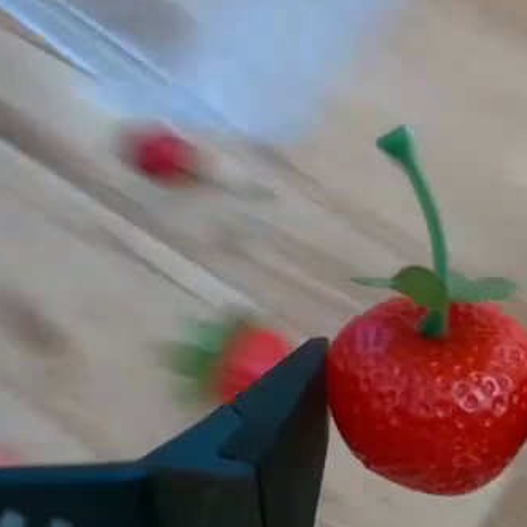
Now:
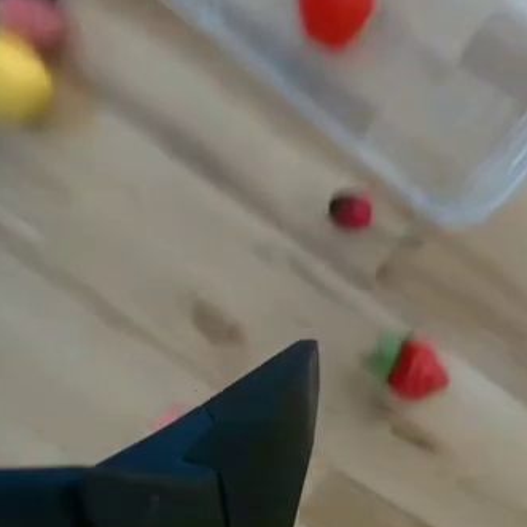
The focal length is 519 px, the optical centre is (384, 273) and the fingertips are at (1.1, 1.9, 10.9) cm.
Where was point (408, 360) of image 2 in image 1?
[242, 352]
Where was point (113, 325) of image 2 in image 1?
out of view
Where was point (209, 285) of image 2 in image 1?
[4, 270]
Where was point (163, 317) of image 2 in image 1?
out of view
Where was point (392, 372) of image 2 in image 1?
[218, 370]
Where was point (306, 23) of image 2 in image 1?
out of view
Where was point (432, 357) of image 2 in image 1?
[281, 345]
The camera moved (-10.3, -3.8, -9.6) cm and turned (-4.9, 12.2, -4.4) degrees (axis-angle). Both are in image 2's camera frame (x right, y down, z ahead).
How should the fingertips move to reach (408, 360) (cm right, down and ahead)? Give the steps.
In image 1: (242, 352)
Lens distortion: small
Corrected for the turn = (242, 352) rotated by (4.9, -12.2, 4.4) degrees = (111, 295)
Shift in x = 111 - 408 = -297 px
Pixels from centre = 111 - 384 = -273 px
Depth = (focal length × move right - pixels from centre × move ahead) / shift = (519 × (-10.3) - (-273) × (-9.6)) / (-297) = (-5345.7 - 2620.8) / (-297) = -7966.5 / (-297) = 26.8 cm
Right of the camera = (x - centre x) × depth / focal length = (408 - 384) × 26.8 / 519 = 1.2 cm
Down from the camera = (y - centre y) × depth / focal length = (360 - 273) × 26.8 / 519 = 4.5 cm
Offset = (right, down, depth) - fingertips = (1.2, 4.5, 26.8) - (1.1, 1.9, 10.9) = (0.1, 2.6, 15.9) cm
Would closing now pinch that exact spot? no
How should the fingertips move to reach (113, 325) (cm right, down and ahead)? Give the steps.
In image 1: out of view, so can't triangulate
Depth by eye ≈ 29.6 cm
Right of the camera = (x - centre x) × depth / focal length = (113 - 384) × 29.6 / 519 = -15.5 cm
Down from the camera = (y - centre y) × depth / focal length = (325 - 273) × 29.6 / 519 = 3.0 cm
Offset = (right, down, depth) - fingertips = (-15.5, 3.0, 29.6) - (1.1, 1.9, 10.9) = (-16.6, 1.1, 18.7) cm
Would closing now pinch that exact spot? no
